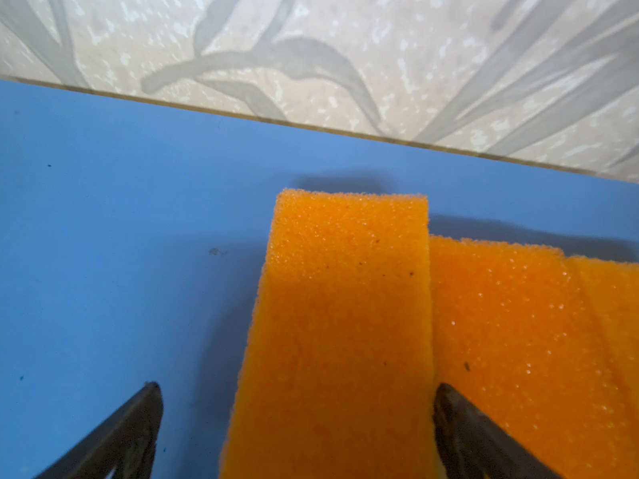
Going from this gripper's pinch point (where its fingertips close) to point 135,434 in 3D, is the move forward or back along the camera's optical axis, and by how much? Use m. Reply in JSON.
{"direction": "back", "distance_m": 0.021}

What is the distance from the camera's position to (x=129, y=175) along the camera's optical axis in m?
0.150

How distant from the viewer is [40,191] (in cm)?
13.8

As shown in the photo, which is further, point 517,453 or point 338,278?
point 338,278

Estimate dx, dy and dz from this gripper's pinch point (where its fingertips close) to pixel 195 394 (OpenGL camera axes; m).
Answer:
(-0.045, -0.010, -0.015)

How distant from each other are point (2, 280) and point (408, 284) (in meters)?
0.187

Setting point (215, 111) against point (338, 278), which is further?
point (215, 111)

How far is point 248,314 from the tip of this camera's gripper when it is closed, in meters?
0.045

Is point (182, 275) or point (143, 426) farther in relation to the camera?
point (182, 275)

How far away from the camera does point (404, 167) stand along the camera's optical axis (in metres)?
0.180

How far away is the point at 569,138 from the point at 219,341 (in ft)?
0.932

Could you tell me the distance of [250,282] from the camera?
13.4 cm

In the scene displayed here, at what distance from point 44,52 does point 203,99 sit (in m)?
0.124

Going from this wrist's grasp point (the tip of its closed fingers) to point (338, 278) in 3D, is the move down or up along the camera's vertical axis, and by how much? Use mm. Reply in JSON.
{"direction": "up", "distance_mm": 37}

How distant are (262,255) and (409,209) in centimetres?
7.4

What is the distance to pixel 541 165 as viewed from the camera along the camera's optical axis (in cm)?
24.9

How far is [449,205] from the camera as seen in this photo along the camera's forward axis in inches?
6.77

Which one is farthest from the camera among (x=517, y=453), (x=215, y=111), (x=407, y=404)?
(x=215, y=111)

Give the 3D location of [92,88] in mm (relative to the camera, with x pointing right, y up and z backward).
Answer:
(-194, 121, -214)

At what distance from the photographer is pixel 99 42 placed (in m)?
0.184

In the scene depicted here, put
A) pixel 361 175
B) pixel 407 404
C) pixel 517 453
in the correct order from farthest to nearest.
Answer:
1. pixel 361 175
2. pixel 407 404
3. pixel 517 453

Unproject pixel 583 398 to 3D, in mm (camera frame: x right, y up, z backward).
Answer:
(98, -56, -110)

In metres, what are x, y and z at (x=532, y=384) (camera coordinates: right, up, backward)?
(0.081, -0.051, -0.110)

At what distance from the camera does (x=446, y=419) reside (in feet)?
0.291

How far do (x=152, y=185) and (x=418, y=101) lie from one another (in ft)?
0.630

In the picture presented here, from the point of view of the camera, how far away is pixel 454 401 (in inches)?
3.42
